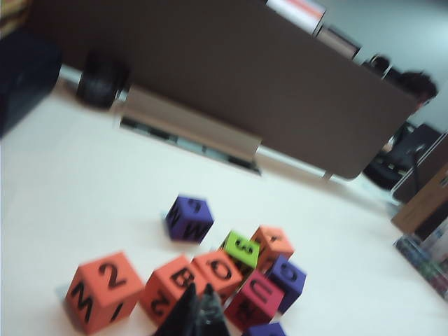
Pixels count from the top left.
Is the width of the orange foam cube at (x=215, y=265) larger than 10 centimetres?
no
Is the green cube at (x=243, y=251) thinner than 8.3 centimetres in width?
yes
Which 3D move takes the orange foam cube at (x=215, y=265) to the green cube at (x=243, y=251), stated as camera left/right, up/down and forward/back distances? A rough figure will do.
right 4 centimetres / up 0 centimetres / forward 5 centimetres
